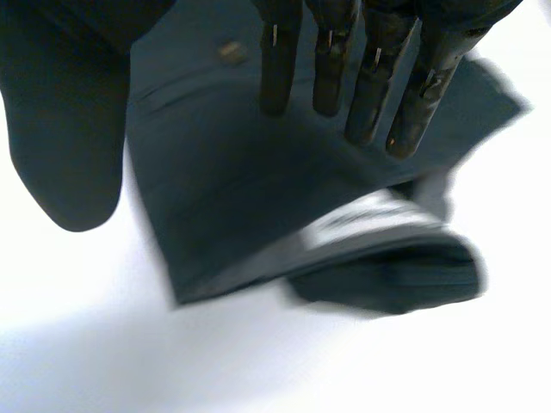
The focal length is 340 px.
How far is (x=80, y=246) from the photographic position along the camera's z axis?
34.0 centimetres

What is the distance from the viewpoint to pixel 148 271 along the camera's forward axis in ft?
1.148

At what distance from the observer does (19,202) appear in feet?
1.106

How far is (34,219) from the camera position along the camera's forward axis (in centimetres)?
33.6

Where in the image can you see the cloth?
(240, 189)
